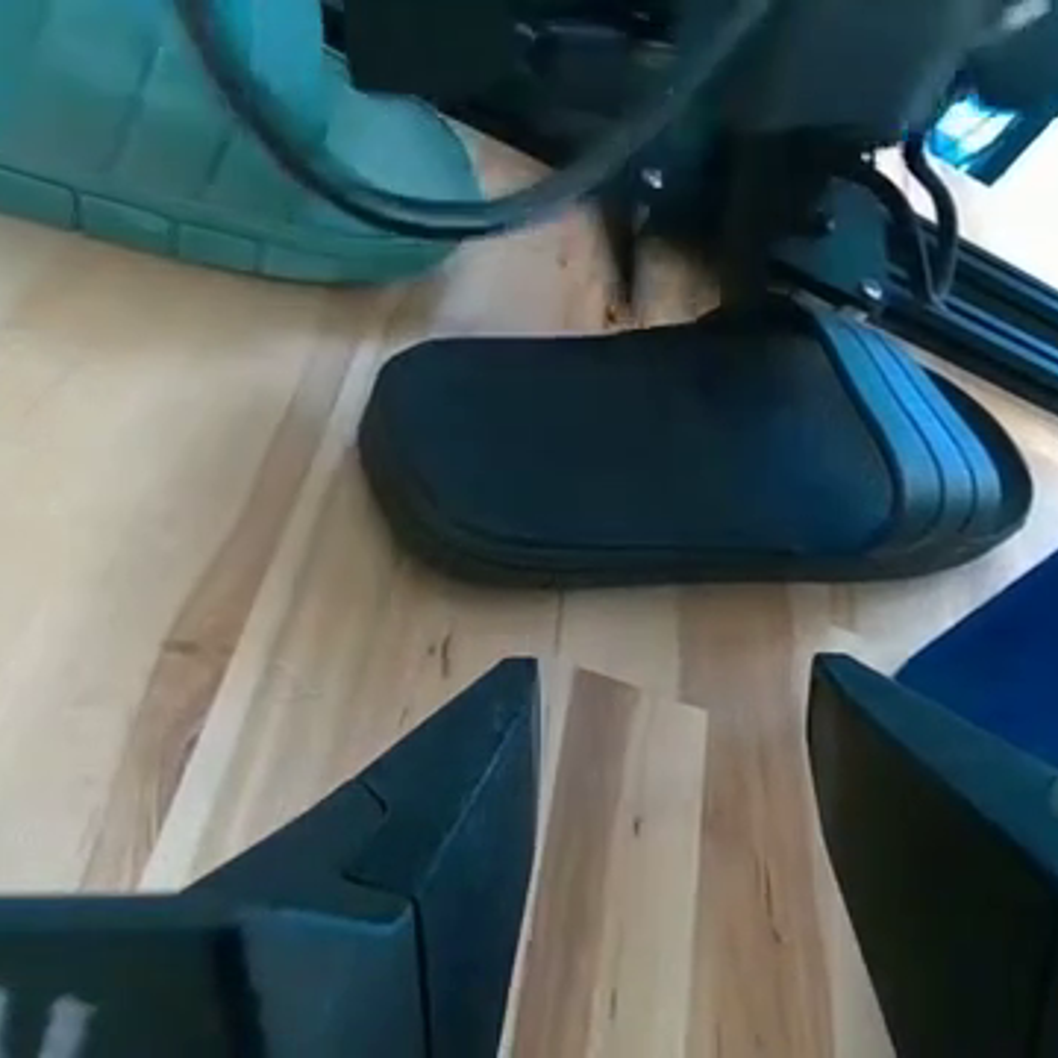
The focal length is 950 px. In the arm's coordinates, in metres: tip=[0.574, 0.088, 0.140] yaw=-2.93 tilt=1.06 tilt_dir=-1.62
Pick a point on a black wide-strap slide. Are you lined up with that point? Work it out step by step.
Black wide-strap slide: at (739, 445)
Going straight down, the gripper lands at: (357, 973)
Error right in the picture ≈ 0.099 m
Error up in the picture ≈ 0.172 m
Picture right, in the arm's axes = (cos(yaw), sin(yaw)) = (cos(-2.93), sin(-2.93)) = (-0.978, -0.210)
Picture up, in the arm's axes = (-sin(yaw), cos(yaw)) = (0.210, -0.978)
Move = error right × picture right + error up × picture up = 0.099 × (-0.978, -0.210) + 0.172 × (0.210, -0.978) = (-0.061, -0.189) m
New position = tip + move = (0.574, 0.088) + (-0.061, -0.189) = (0.513, -0.101) m
Length of the move = √((-0.061)² + (-0.189)²) = 0.199 m
Lined up (within 0.02 m)? 0.199 ≥ 0.02, so no
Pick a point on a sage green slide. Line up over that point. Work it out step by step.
Sage green slide: at (33, 107)
Going straight down, the gripper lands at: (357, 973)
Error right in the picture ≈ -0.140 m
Error up in the picture ≈ 0.222 m
Picture right, in the arm's axes = (cos(yaw), sin(yaw)) = (cos(-2.93), sin(-2.93)) = (-0.978, -0.210)
Picture up, in the arm's axes = (-sin(yaw), cos(yaw)) = (0.210, -0.978)
Move = error right × picture right + error up × picture up = -0.140 × (-0.978, -0.210) + 0.222 × (0.210, -0.978) = (0.184, -0.188) m
New position = tip + move = (0.574, 0.088) + (0.184, -0.188) = (0.758, -0.100) m
Length of the move = √(0.184² + (-0.188)²) = 0.263 m
Already lined up (within 0.02 m)? 0.263 ≥ 0.02, so no
